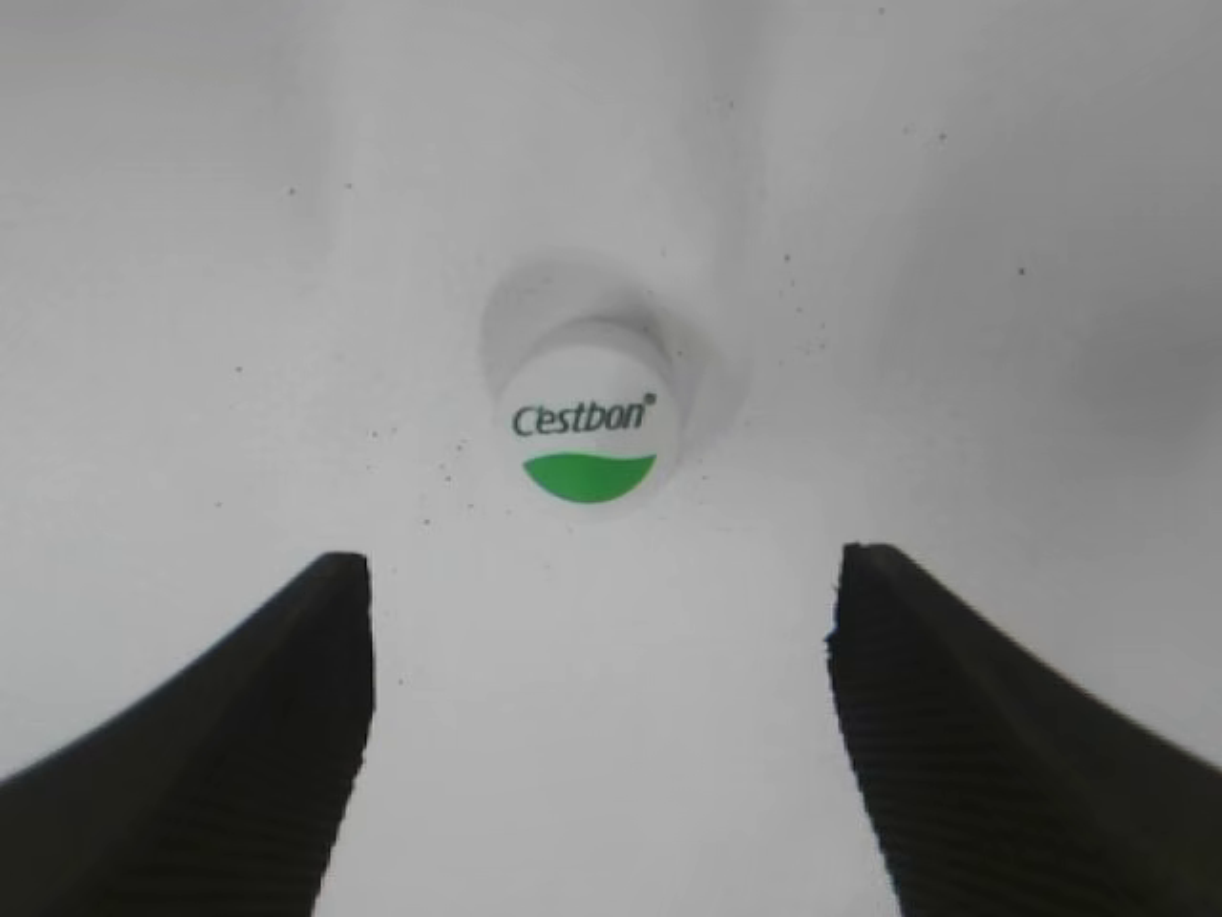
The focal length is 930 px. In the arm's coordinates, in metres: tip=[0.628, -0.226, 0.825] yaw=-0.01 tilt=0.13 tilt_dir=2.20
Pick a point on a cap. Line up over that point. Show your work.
Cap: pixel (587, 426)
Spot straight below the gripper: (617, 525)
Error right in the picture ≈ -0.004 m
Error up in the picture ≈ 0.020 m
Picture right, in the arm's axes = (cos(yaw), sin(yaw)) = (cos(-0.01), sin(-0.01)) = (1.000, -0.010)
Picture up, in the arm's axes = (-sin(yaw), cos(yaw)) = (0.010, 1.000)
Move = error right × picture right + error up × picture up = -0.004 × (1.000, -0.010) + 0.020 × (0.010, 1.000) = (-0.004, 0.020) m
New position = tip + move = (0.628, -0.226) + (-0.004, 0.020) = (0.624, -0.206) m
Length of the move = √((-0.004)² + 0.020²) = 0.02040 m
Lined up before the move (within 0.02 m)? 0.02040 ≥ 0.02, so no
